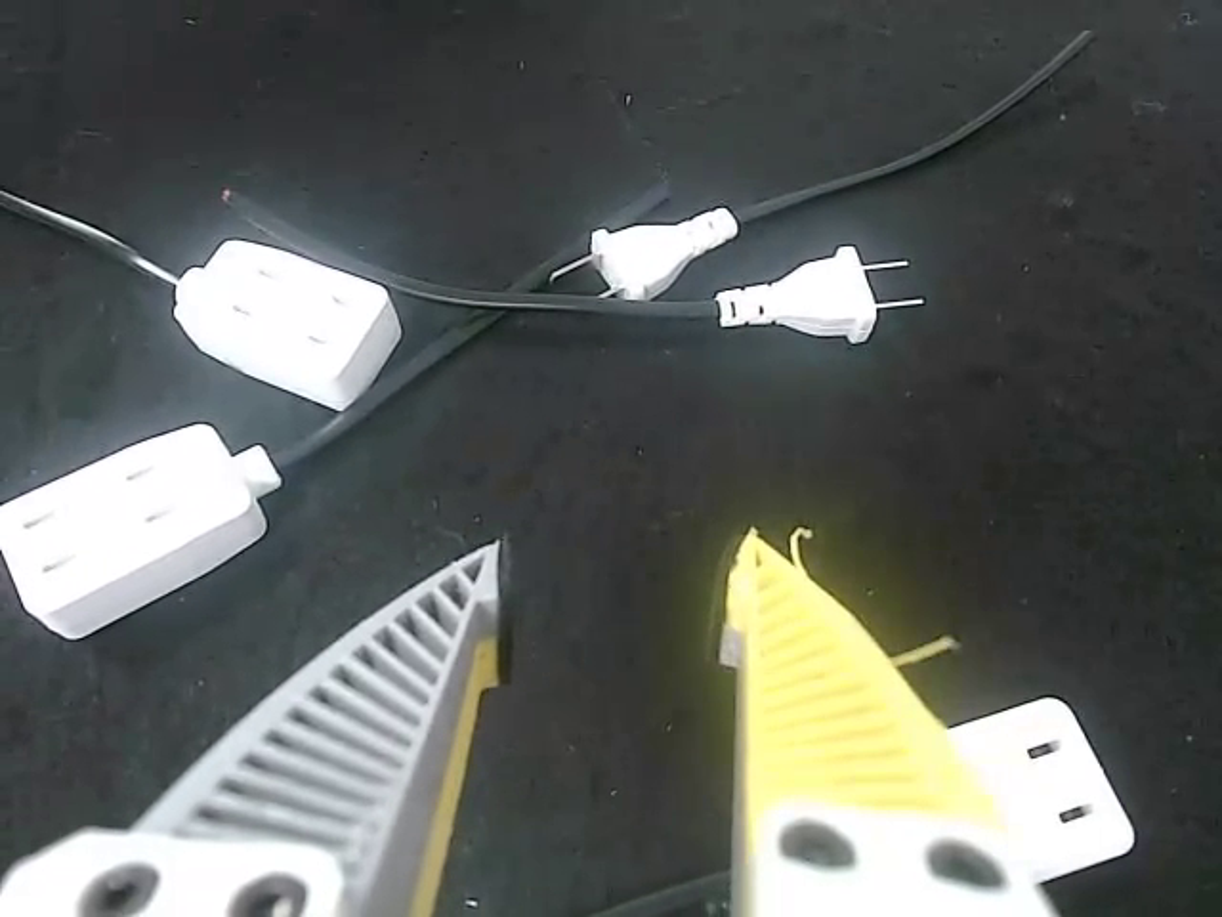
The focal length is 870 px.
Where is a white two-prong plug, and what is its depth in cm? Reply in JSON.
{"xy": [638, 258], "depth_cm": 22.8}
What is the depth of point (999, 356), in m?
0.225
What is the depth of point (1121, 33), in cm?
28.0
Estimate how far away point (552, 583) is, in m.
0.199
